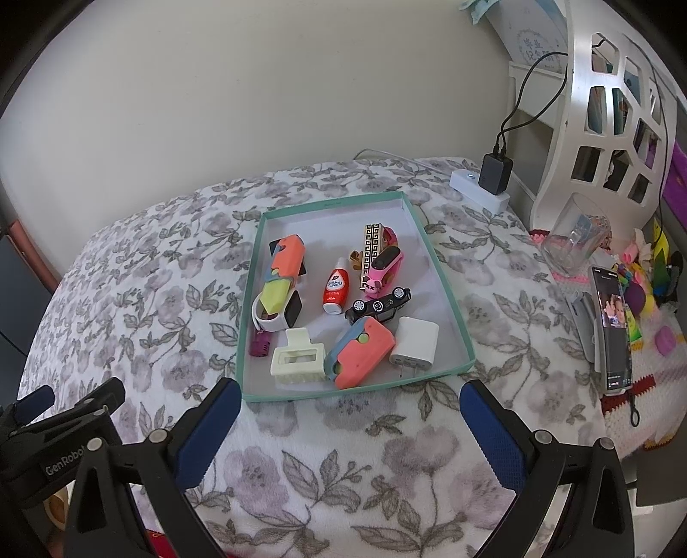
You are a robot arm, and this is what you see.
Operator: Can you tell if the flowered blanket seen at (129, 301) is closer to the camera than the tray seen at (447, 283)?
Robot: no
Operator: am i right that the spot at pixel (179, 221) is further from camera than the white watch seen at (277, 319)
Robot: yes
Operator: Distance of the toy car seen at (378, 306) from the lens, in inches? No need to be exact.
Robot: 10 inches
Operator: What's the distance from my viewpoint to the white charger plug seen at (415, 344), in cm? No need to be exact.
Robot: 24 centimeters
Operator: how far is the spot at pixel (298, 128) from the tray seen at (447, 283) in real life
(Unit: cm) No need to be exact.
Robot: 49 centimeters
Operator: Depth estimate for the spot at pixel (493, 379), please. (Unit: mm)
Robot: 234 millimeters
